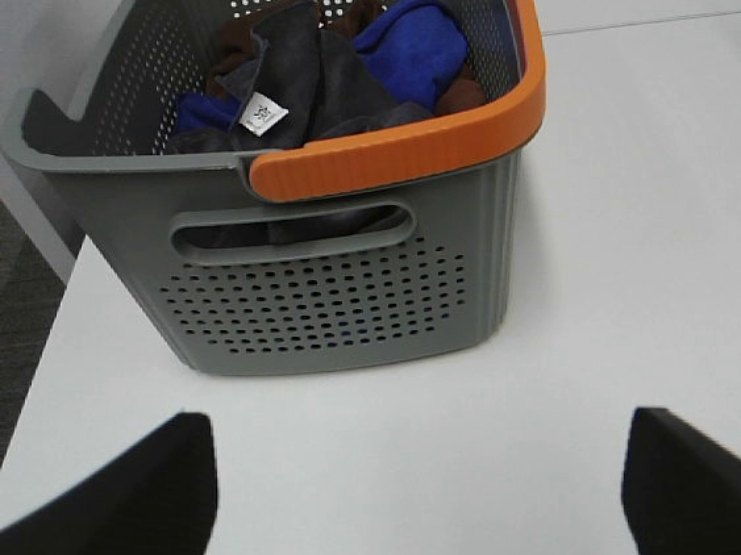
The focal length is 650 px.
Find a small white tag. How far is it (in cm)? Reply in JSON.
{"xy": [262, 116], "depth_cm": 43.8}
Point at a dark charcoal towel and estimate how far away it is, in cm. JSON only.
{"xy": [307, 80], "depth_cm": 46.9}
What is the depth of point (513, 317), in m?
0.454
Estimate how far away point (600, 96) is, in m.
0.619
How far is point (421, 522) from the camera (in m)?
0.365
